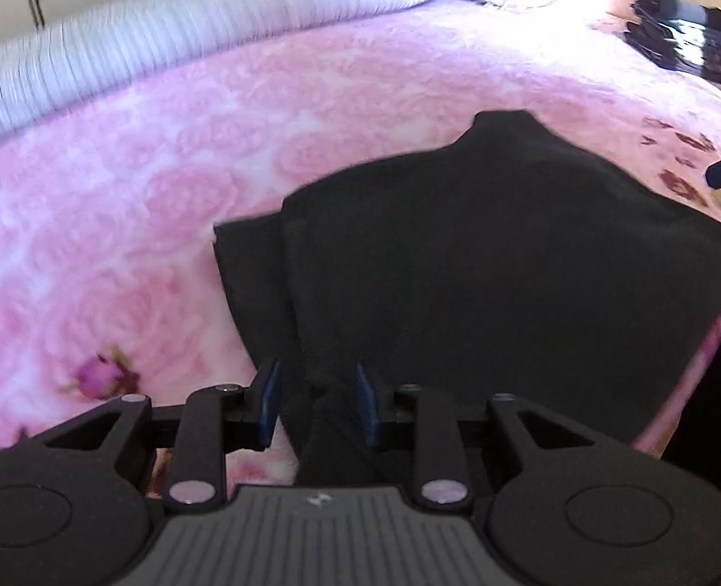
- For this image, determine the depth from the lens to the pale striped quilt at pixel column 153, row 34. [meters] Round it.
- 0.58 meters
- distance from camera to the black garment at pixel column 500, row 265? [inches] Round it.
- 9 inches
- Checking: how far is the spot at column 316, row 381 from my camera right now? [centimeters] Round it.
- 19 centimeters
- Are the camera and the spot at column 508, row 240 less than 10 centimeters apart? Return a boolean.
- false
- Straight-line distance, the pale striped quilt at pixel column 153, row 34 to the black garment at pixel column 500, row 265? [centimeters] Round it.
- 70 centimeters
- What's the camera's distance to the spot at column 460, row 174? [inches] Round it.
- 11 inches
